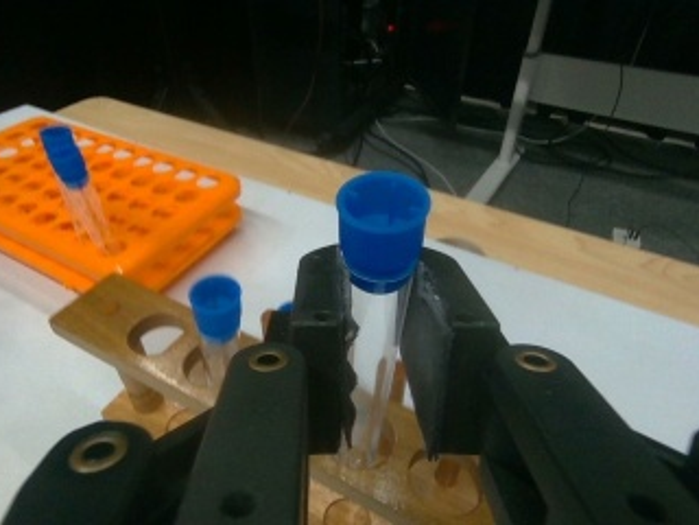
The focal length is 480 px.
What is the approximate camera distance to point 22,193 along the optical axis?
33.0cm

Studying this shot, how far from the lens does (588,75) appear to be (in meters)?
1.460

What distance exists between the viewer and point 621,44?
1608mm

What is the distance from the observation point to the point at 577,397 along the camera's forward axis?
0.064m

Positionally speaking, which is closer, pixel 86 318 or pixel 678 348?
pixel 86 318

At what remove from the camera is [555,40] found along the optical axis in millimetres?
1652

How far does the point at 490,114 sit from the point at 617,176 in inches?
23.91

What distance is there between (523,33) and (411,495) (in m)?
2.102

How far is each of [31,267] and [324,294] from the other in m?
0.326

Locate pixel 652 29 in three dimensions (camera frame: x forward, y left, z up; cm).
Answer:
(154.9, -96.3, 74.2)

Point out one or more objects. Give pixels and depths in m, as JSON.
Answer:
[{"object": "wooden rack", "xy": [114, 318], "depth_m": 0.191}, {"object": "blue cap", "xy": [383, 230], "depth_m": 0.072}]

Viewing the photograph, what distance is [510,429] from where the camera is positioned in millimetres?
66

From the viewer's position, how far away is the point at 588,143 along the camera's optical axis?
6.119ft

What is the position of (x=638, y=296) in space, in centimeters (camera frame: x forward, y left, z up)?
(35.8, -21.3, -2.5)

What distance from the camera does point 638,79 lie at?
140.2 centimetres

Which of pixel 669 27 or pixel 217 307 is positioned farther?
pixel 669 27

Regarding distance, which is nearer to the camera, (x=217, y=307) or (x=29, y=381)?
(x=217, y=307)

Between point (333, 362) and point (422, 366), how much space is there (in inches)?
0.68
